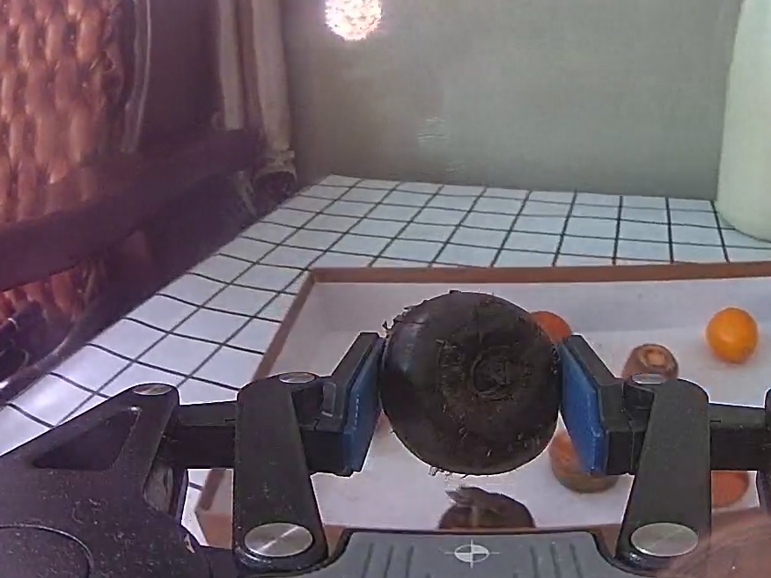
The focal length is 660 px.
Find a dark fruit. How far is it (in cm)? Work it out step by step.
Position in the image: (470, 376)
Edges: (469, 293), (469, 473)
Span in pixels = 473 - 293 = 180 px
Actual span ≈ 3.7 cm
Depth = focal length * actual span / span in pixels = 660 * 3.7 / 180 = 13.6 cm
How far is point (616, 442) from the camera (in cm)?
9.6
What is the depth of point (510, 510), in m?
0.253
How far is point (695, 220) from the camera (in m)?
0.604
